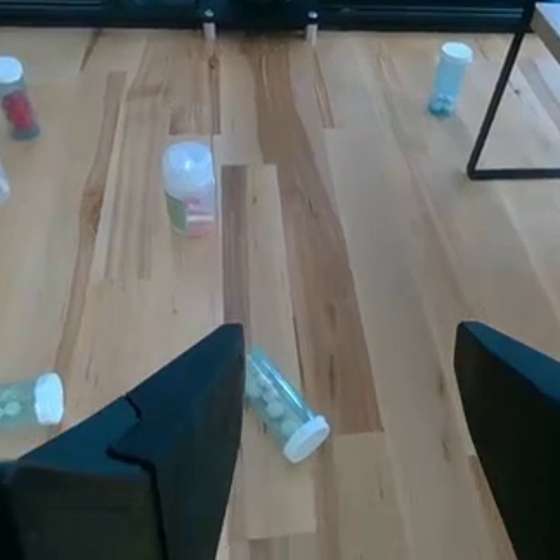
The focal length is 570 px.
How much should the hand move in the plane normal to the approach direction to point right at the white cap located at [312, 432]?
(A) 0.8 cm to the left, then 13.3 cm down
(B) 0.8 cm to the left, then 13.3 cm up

(A) 0.8 cm to the left, then 13.3 cm down

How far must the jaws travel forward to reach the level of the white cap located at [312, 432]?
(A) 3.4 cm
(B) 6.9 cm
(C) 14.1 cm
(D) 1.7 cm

(C) 14.1 cm

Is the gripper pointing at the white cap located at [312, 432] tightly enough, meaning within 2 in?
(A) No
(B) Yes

(A) No

